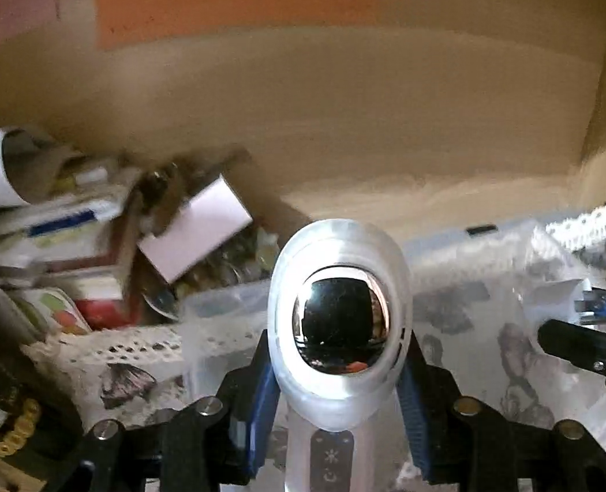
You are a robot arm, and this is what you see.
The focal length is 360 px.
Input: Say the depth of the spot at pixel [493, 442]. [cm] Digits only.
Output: 5.7
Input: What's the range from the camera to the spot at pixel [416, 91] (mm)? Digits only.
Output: 273
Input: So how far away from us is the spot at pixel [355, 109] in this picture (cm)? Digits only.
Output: 27.3
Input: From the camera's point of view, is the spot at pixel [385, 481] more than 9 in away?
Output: no
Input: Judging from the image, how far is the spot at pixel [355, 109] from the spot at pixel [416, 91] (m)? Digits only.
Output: 0.058
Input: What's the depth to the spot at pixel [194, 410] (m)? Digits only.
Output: 0.076
